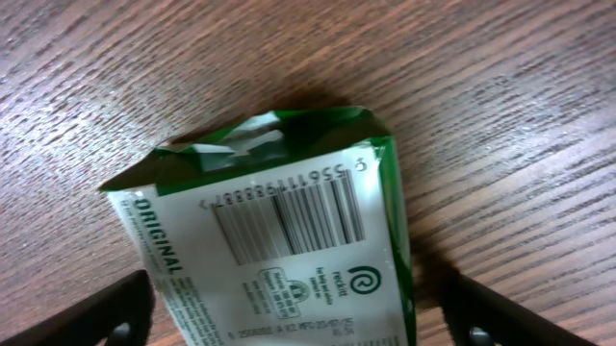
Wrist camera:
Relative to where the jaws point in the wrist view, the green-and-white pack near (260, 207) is 0.04 metres up.
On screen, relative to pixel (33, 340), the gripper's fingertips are higher.
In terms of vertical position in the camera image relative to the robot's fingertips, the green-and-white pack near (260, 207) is further up.
